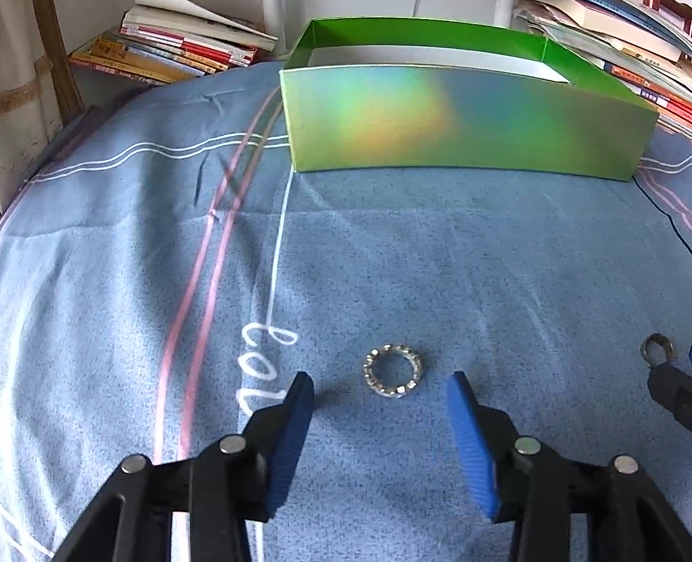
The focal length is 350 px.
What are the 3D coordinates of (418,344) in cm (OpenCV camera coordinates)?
(3.0, 2.6, 14.0)

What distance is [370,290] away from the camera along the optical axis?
0.16 metres

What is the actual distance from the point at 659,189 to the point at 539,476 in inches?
12.15

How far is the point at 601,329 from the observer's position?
0.14 m

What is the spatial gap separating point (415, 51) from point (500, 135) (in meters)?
0.20

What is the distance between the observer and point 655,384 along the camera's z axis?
0.10 metres

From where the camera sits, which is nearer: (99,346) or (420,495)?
(420,495)

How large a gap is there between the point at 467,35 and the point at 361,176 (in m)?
0.25

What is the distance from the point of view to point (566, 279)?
0.510 feet

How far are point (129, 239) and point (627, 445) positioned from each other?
11.43 inches

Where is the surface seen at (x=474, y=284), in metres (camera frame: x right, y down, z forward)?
(0.061, 0.001, 0.158)

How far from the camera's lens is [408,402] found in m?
0.12

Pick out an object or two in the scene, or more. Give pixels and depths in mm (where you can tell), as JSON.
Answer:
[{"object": "green box", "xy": [461, 121], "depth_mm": 188}, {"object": "beaded ring", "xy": [392, 370]}]

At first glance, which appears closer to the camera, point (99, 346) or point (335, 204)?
point (99, 346)

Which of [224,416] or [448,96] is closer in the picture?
[224,416]

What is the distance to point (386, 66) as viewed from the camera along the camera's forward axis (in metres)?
0.16

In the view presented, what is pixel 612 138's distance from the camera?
183 mm

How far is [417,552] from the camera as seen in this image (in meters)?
0.09
